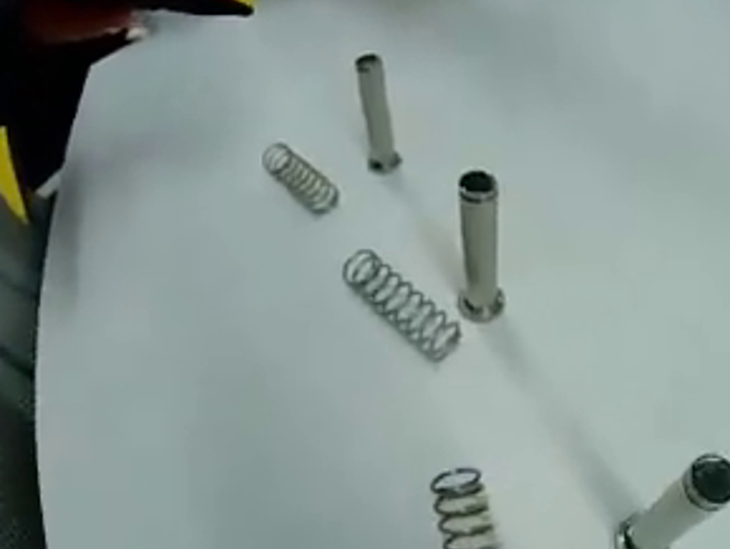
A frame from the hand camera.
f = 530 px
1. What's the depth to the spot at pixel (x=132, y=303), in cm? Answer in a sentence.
The estimated depth of the spot at pixel (x=132, y=303) from the camera is 23.2 centimetres.
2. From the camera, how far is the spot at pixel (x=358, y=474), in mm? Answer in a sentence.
The spot at pixel (x=358, y=474) has a depth from the camera of 153 millimetres.
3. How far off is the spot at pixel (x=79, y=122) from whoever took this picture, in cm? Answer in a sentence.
The camera sees the spot at pixel (x=79, y=122) at a depth of 42.1 centimetres.
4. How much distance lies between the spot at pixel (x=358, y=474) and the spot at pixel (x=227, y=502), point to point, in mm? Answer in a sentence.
The spot at pixel (x=358, y=474) and the spot at pixel (x=227, y=502) sit about 45 millimetres from each other.
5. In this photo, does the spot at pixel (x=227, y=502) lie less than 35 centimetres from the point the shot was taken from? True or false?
True.
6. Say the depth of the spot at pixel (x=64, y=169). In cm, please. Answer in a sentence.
From the lens, the spot at pixel (x=64, y=169) is about 36.1 centimetres away.
